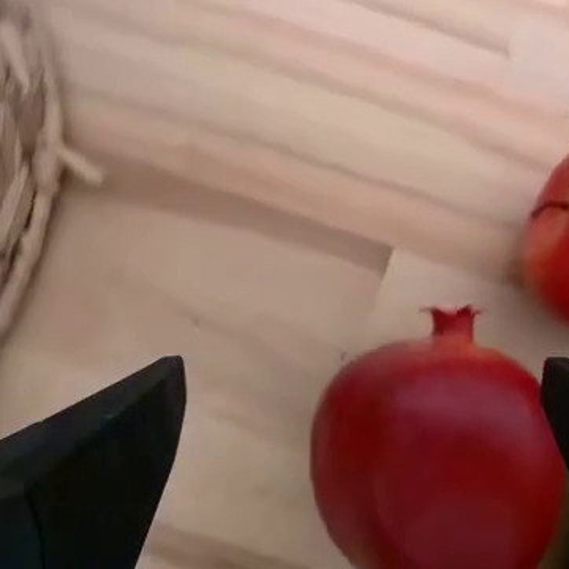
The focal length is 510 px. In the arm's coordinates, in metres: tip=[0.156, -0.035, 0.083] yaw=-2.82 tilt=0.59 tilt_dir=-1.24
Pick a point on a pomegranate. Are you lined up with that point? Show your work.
Pomegranate: pixel (438, 443)
Spot straight below the gripper: (358, 384)
Offset right in the image ≈ 0.021 m
Offset up in the image ≈ -0.016 m
Image right, in the arm's axes = (cos(yaw), sin(yaw)) = (cos(-2.82), sin(-2.82)) = (-0.949, -0.316)
Image up, in the arm's axes = (-sin(yaw), cos(yaw)) = (0.316, -0.949)
Move = offset right × image right + offset up × image up = 0.021 × (-0.949, -0.316) + (-0.016) × (0.316, -0.949) = (-0.025, 0.009) m
Goal = tip + move = (0.156, -0.035) + (-0.025, 0.009) = (0.131, -0.026) m
Length of the move = √((-0.025)² + 0.009²) = 0.027 m
Lined up (within 0.02 m)? 0.027 ≥ 0.02, so no
